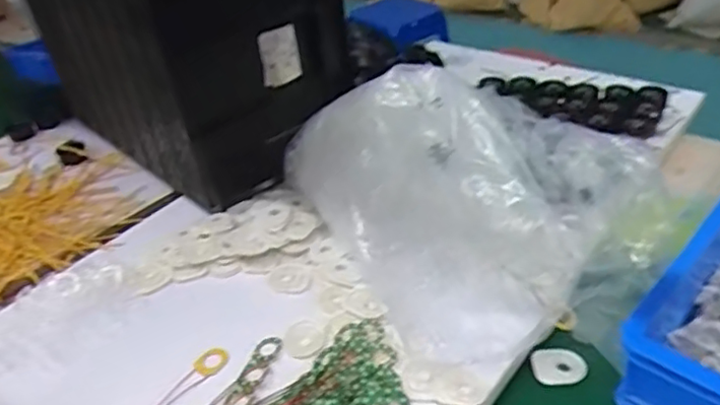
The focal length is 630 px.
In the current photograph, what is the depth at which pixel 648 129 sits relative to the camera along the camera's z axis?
40.65 inches

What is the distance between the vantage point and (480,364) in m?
0.683

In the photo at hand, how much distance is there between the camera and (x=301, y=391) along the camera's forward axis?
68.0 cm

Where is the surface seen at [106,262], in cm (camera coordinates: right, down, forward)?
(-37.0, 8.8, 93.5)

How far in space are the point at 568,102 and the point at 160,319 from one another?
0.750 meters

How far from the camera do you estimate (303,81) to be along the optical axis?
3.213 feet

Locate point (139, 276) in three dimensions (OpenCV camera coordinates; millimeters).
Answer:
(-302, 102, 876)

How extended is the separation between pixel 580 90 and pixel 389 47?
0.384m

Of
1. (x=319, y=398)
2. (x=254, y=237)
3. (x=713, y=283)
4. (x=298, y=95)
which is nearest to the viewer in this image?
(x=319, y=398)

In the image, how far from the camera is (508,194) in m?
0.796

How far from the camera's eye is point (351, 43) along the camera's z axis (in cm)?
135.9

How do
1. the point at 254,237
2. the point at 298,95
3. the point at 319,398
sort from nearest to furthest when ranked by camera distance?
the point at 319,398 < the point at 254,237 < the point at 298,95

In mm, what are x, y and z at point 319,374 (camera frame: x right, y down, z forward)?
(-44, 188, 695)

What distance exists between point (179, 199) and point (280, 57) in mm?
285

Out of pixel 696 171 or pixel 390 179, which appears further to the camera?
pixel 696 171

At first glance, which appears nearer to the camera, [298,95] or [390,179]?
[390,179]

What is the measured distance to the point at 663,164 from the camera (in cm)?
101.6

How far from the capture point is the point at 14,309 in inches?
33.86

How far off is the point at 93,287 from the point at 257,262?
0.216 m

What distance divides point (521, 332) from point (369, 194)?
283 mm

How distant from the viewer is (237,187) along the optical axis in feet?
3.310

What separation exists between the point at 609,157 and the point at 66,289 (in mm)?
727

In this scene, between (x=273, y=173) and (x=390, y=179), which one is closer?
(x=390, y=179)
